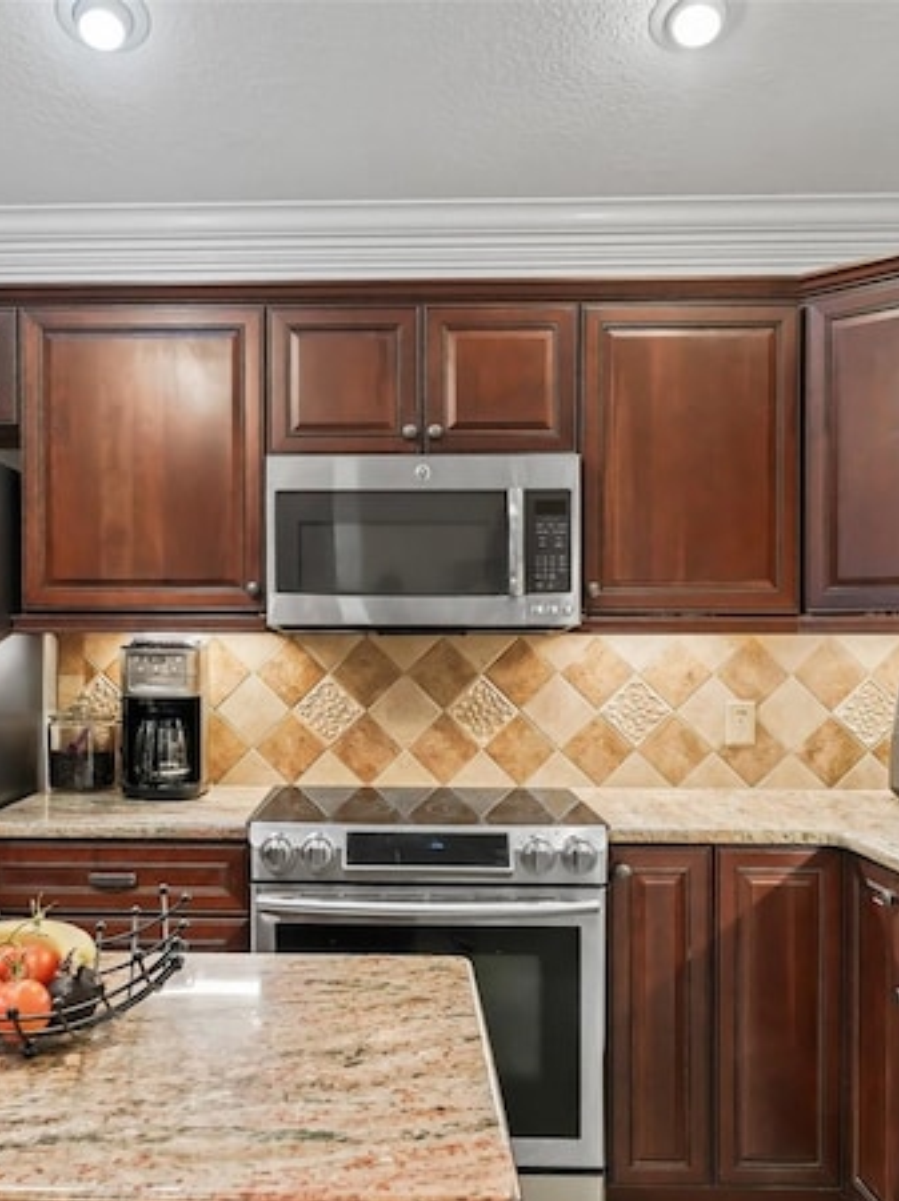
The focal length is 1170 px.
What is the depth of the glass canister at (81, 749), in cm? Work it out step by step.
Edges: (81, 706), (81, 792)
True span ~ 25.2 cm
Apparent span = 792 - 706 = 86 px
Depth = focal length * true span / apparent span = 1170 * 25.2 / 86 = 342.8 cm
